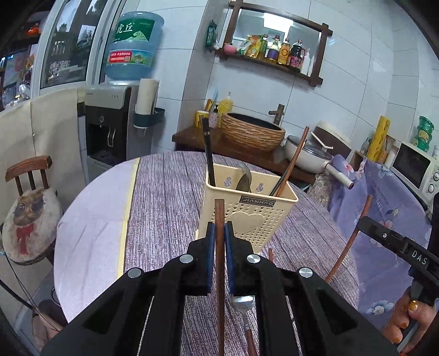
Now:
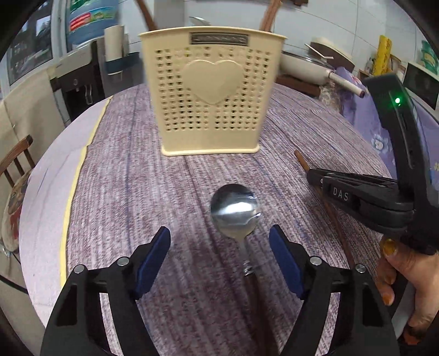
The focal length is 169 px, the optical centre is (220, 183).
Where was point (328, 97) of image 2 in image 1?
[321, 185]
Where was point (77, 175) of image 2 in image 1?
[123, 248]
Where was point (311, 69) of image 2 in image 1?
[311, 161]
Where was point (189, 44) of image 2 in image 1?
[238, 202]
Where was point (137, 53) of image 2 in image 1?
[163, 111]
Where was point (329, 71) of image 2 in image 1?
[327, 162]
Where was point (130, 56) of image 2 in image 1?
[157, 114]
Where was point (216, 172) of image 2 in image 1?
hidden
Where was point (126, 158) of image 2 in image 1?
[167, 247]
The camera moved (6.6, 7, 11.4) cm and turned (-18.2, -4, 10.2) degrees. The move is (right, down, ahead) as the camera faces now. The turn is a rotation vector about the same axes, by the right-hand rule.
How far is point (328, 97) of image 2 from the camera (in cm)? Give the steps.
In image 1: (321, 185)
Lens distortion: too large to triangulate
Depth by eye: about 58.5 cm
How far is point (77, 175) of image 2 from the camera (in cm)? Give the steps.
In image 1: (123, 248)
Lens distortion: too large to triangulate
Depth by eye: about 17.9 cm
